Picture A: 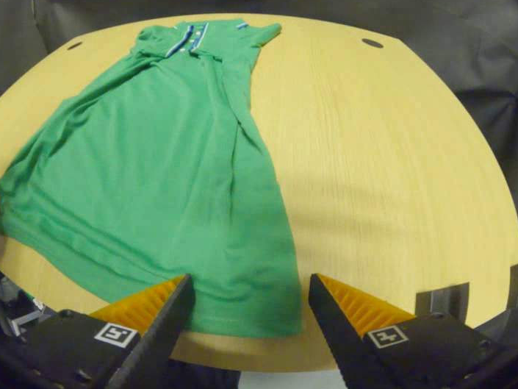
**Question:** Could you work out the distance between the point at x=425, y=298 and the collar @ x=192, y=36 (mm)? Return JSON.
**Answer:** {"result_mm": 564}

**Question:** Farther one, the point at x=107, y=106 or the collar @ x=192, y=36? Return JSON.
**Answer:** {"result": "collar @ x=192, y=36"}

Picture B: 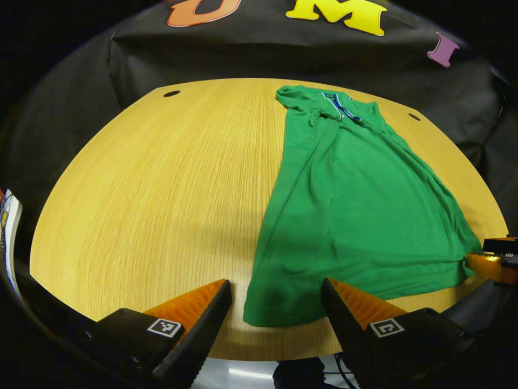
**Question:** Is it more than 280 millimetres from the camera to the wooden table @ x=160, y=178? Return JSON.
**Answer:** {"result": false}

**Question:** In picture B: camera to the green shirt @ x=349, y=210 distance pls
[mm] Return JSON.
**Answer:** {"result_mm": 168}

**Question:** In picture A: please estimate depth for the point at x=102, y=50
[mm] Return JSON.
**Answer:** {"result_mm": 353}

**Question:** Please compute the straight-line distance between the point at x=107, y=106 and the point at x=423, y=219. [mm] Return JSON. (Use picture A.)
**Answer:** {"result_mm": 386}

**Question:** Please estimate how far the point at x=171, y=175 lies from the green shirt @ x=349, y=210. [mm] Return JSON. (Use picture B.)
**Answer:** {"result_mm": 221}

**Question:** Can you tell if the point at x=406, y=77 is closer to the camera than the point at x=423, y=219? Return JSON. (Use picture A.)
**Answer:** {"result": false}

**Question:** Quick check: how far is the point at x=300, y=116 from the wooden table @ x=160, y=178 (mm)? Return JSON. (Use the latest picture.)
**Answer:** {"result_mm": 261}

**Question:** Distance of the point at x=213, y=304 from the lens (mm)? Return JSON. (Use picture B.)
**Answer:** {"result_mm": 85}

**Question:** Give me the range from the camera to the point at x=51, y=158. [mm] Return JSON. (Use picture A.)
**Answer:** {"result_mm": 187}

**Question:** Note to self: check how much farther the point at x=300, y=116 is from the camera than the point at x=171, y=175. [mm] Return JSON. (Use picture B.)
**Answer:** {"result_mm": 77}

